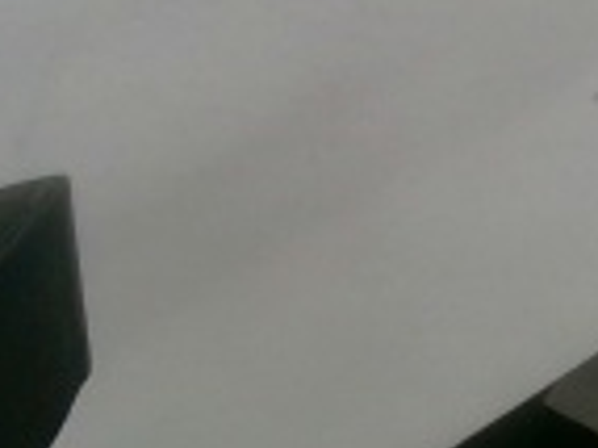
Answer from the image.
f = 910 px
### How far is the point at 14,311 from where the picture was taken in mm? Roughly is fine. Leave out the unit.
85

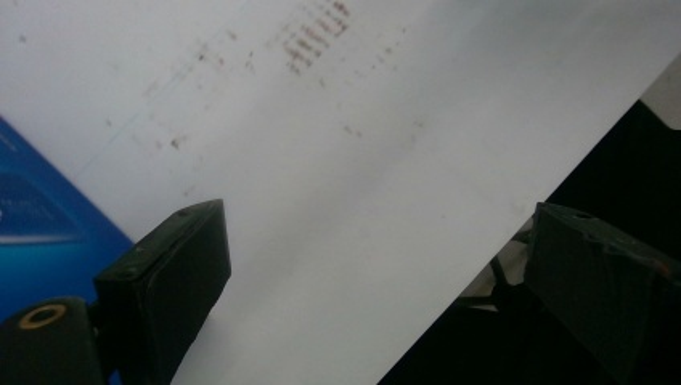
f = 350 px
### How far is the point at 628,137 from where the picture was taken in mm? Roughly is fine. Leave out the unit.
379

